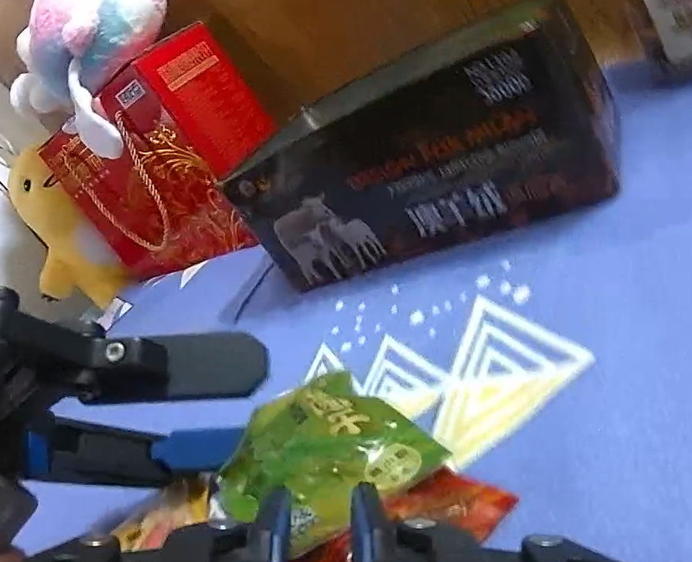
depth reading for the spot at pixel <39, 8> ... 41 centimetres
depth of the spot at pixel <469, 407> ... 19 centimetres
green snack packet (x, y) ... <334, 448>
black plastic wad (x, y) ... Not in the image
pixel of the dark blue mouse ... Dark blue mouse not found
